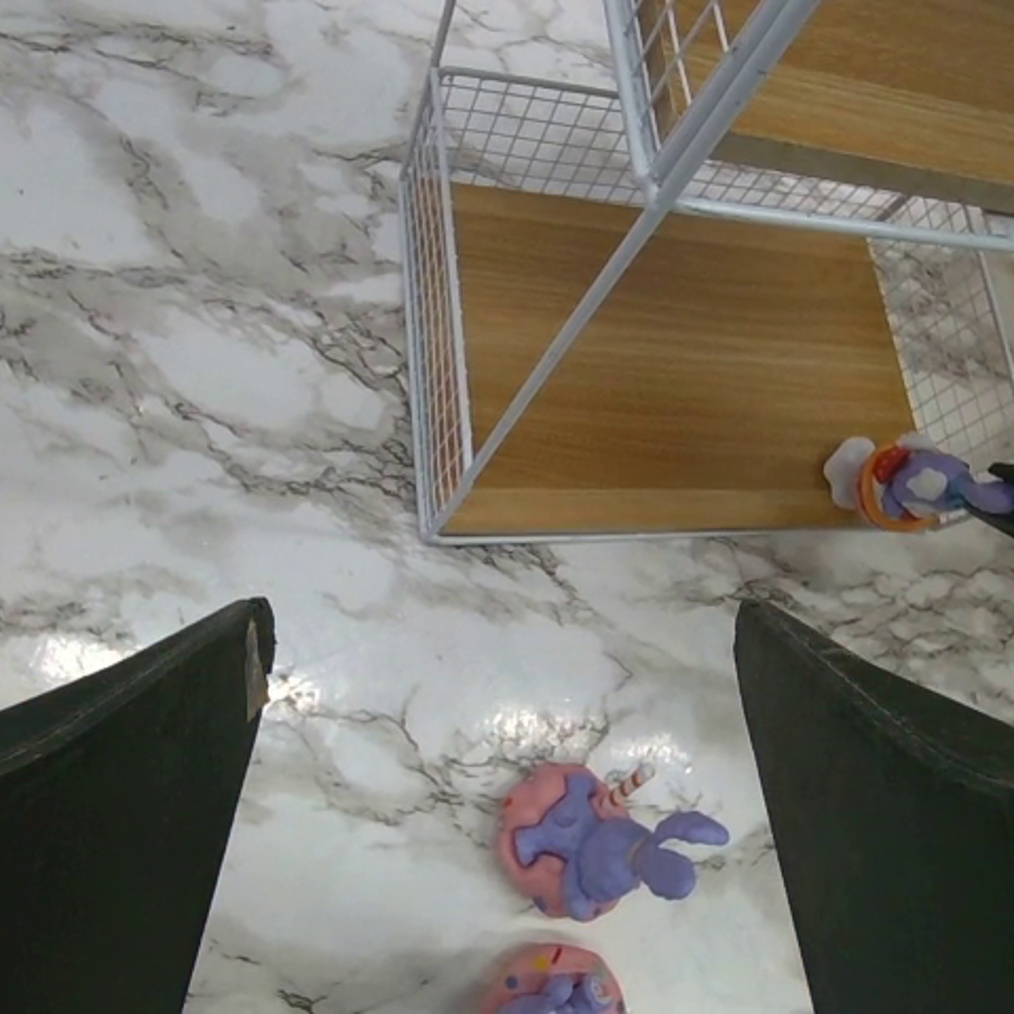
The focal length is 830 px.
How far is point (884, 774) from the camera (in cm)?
8.5
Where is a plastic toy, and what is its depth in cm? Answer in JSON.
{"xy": [546, 977], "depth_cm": 32.1}
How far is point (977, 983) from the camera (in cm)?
7.0
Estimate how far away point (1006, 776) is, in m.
0.069
